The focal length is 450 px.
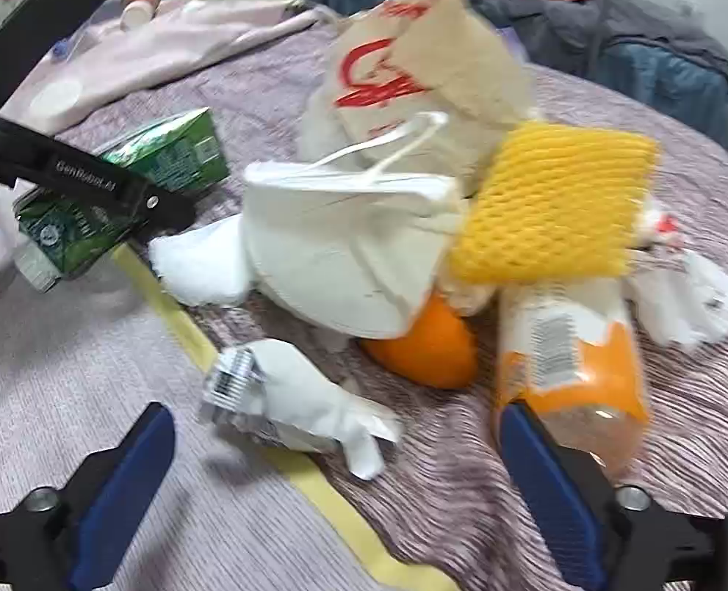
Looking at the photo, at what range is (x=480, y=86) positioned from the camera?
0.21m

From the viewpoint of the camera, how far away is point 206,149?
229mm

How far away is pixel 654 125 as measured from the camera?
12.34 inches

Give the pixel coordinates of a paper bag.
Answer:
(426, 56)

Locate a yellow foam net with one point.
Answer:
(551,202)

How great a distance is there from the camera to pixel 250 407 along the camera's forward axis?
0.401 ft

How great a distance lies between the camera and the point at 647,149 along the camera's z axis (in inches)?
5.70

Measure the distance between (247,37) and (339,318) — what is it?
1.727 feet

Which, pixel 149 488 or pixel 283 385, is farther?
pixel 283 385

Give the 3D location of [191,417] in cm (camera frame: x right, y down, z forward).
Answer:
(-6.2, 4.5, 15.1)

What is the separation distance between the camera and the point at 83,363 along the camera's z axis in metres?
0.17

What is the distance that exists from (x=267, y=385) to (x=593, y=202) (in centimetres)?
13.7

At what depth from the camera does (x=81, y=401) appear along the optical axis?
0.497 feet

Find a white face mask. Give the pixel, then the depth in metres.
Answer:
(338, 239), 0.179 metres

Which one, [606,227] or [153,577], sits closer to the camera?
[153,577]

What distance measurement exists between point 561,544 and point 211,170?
0.779 ft

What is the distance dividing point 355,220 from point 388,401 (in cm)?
8.1

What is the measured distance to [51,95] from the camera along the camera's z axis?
1.302ft

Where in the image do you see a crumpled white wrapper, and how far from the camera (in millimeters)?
[294, 401], 128 millimeters

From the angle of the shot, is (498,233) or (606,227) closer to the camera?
(606,227)

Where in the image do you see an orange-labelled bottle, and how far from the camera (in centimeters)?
[566,357], 14.3 centimeters

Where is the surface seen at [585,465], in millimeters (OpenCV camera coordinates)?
(46, 35, 81)
